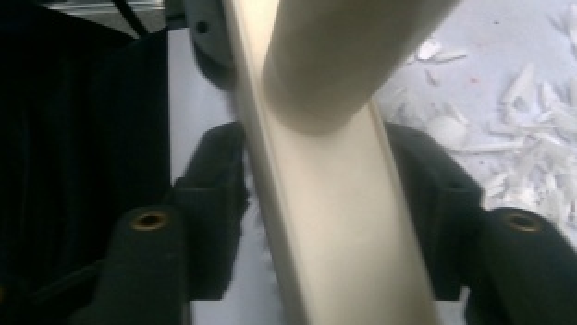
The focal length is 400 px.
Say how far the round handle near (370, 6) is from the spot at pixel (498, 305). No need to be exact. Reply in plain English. About 53 mm, straight-line.
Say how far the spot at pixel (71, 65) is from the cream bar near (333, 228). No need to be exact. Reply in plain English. About 306 mm, straight-line.
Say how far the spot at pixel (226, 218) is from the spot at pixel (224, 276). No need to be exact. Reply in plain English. About 11 mm, straight-line.
